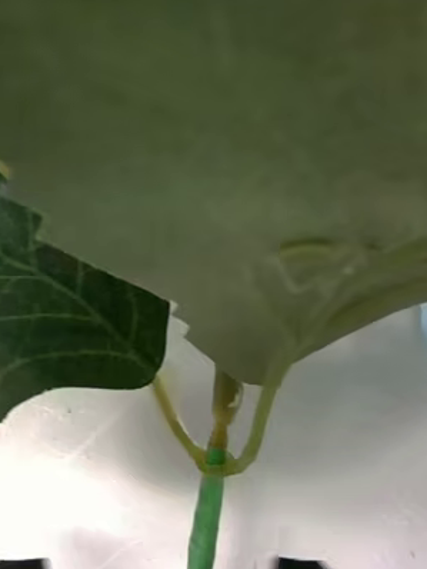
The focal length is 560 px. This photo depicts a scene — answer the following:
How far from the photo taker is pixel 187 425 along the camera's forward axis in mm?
125

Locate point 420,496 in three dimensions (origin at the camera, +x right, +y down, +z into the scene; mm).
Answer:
(46, 47, 127)

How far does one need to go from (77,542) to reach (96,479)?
0.060 ft

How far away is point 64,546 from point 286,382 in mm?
68

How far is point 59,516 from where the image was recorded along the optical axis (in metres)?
0.130

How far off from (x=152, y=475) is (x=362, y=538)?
0.163 feet

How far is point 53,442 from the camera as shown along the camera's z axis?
4.97 inches

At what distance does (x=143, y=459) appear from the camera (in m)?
0.127

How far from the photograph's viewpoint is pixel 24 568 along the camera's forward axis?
0.093 meters

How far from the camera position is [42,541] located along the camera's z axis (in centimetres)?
13.2

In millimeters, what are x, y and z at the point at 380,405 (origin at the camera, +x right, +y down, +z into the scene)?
(35, 26, 122)

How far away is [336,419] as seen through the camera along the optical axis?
4.85 inches

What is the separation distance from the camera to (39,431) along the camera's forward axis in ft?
0.412

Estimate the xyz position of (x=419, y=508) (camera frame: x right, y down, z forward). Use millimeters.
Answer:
(45, 50, 127)

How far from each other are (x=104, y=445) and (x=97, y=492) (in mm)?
12

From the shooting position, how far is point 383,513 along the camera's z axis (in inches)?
5.02

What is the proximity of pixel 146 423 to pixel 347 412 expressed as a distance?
0.044 metres

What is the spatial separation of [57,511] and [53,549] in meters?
0.011
